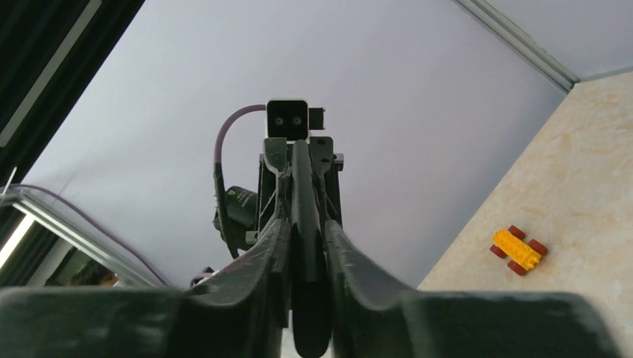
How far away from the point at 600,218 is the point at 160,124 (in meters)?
0.87

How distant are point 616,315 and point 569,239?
14.0 cm

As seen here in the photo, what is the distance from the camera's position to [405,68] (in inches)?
30.46

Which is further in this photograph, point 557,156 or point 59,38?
point 59,38

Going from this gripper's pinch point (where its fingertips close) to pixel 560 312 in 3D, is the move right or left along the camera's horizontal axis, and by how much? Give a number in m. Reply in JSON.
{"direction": "right", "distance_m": 0.029}

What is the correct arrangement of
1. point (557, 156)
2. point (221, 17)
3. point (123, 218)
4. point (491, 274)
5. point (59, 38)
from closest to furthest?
point (491, 274), point (557, 156), point (221, 17), point (123, 218), point (59, 38)

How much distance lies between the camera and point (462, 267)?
2.215 ft

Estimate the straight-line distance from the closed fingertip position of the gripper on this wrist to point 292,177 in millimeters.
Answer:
51

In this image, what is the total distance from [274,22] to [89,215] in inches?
25.73

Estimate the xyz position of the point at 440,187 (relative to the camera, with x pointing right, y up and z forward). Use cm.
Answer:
(31.2, -1.6, 81.1)

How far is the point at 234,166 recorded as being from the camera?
0.79m

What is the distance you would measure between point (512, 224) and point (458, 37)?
0.46 m

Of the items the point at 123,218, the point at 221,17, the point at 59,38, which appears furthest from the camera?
the point at 59,38

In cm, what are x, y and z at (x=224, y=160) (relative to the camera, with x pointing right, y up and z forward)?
(-22.5, 5.0, 78.6)

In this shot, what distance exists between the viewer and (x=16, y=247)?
2185 mm

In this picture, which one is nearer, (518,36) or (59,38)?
(518,36)

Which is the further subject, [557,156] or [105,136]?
[105,136]

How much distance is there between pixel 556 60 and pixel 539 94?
3.16 inches

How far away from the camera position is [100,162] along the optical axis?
779mm

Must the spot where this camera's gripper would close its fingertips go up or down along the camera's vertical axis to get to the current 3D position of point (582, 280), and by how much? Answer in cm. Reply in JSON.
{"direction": "down", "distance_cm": 11.7}

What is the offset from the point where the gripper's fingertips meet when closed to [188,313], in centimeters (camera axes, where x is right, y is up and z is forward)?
(-0.9, 0.7, -11.6)

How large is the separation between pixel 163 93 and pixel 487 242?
796mm

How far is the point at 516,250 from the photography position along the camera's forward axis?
0.54 metres

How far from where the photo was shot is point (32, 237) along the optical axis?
7.147ft

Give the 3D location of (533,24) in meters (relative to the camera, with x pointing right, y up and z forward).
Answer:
(0.481, 0.347, 0.708)

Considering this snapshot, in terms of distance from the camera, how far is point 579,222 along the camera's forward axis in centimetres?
50.0

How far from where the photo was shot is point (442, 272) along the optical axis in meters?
0.72
